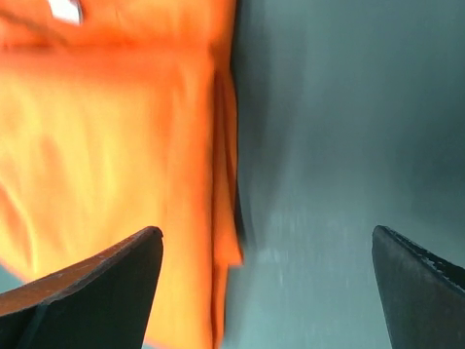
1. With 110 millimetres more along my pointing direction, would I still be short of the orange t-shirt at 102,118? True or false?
False.
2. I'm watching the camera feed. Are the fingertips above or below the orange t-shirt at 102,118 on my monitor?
The fingertips appear below the orange t-shirt at 102,118 in the image.
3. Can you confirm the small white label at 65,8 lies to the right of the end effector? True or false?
False.
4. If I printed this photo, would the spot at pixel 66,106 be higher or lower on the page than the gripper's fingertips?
The spot at pixel 66,106 is higher in the photo.
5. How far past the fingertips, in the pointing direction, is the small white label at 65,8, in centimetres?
Roughly 13.6 centimetres.
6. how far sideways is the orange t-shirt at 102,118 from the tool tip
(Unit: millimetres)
76 millimetres left to line up with the orange t-shirt at 102,118.
